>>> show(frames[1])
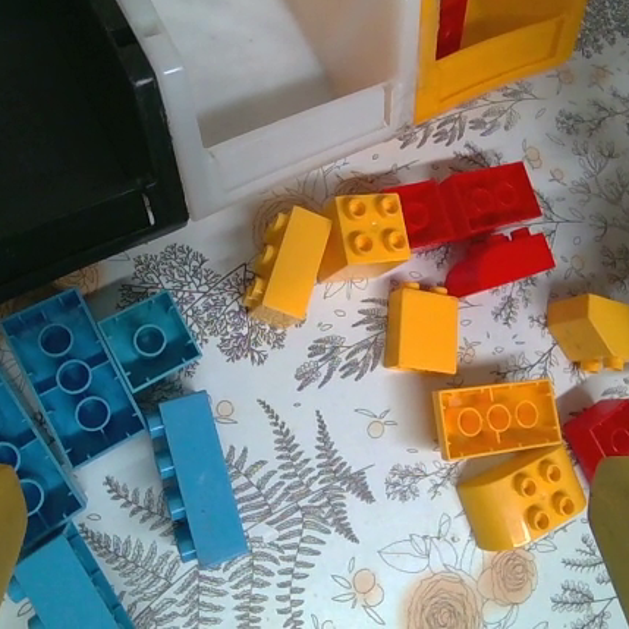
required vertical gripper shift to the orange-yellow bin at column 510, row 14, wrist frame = Up: 66 mm.
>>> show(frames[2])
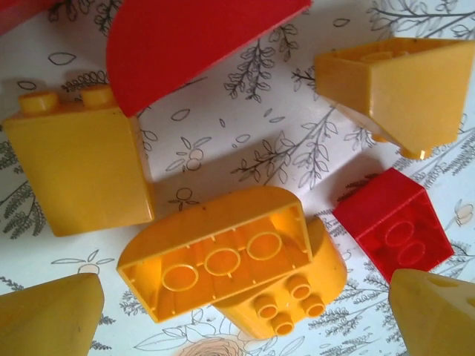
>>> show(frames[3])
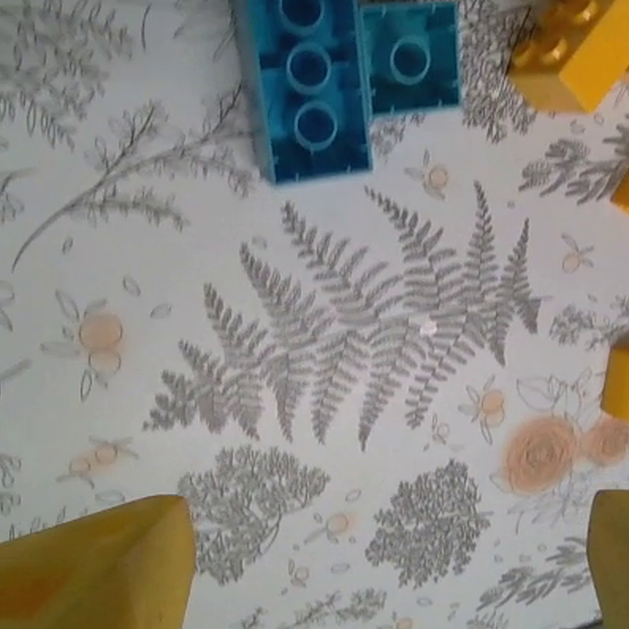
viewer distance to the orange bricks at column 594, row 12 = 196 mm.
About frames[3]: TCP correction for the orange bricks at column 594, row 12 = Right: 67 mm, up: 67 mm.
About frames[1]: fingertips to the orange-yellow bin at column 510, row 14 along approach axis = 296 mm.
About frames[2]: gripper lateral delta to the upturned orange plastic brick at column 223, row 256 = Left: 8 mm.
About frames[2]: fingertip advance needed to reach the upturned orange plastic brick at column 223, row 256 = 12 mm.
